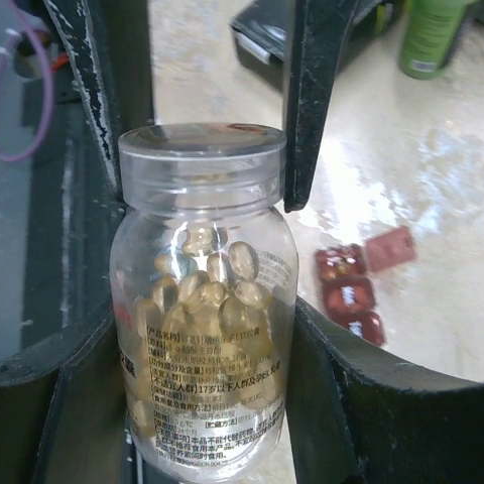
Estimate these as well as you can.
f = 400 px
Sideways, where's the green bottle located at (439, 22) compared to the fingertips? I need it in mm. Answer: Right by 184 mm.
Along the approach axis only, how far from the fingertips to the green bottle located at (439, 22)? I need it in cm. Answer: Roughly 25.8 cm.
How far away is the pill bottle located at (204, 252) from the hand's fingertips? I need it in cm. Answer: Roughly 6.7 cm.
